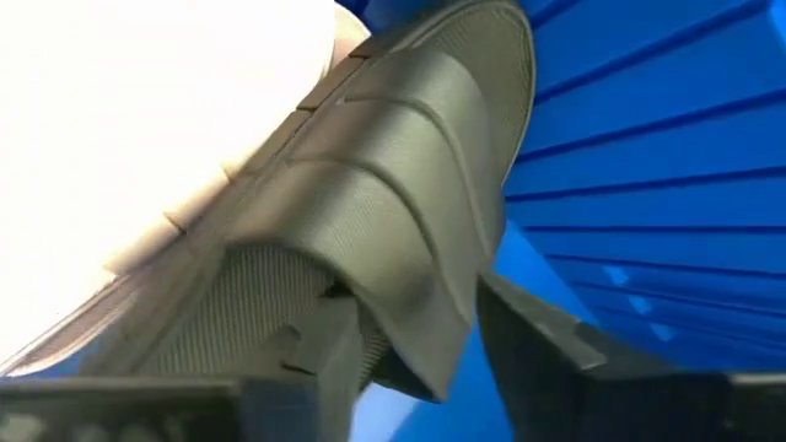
- How far is the ribbed black slide at (381,233) from my fingertips? Reply in plain English.
- The ribbed black slide at (381,233) is located 2.0 centimetres from the end effector's fingertips.
- Figure out if the end effector must move up or down in its own image frame to point at the pale pink slide at (160,111). Reply in plain English.
- From the wrist cam's viewpoint, getting the tool on the pale pink slide at (160,111) means going up.
- Relative to my fingertips, how far to the side is the pale pink slide at (160,111)? Reply in plain English.
- Relative to the jaws, the side-to-side position of the pale pink slide at (160,111) is 9.1 centimetres to the left.
- How much further along its pointing direction must the tool tip go to reach the level of the pale pink slide at (160,111)? Reply in plain English.
- Measured along the approach axis, the fingertips are short of the pale pink slide at (160,111) by 4.7 centimetres.
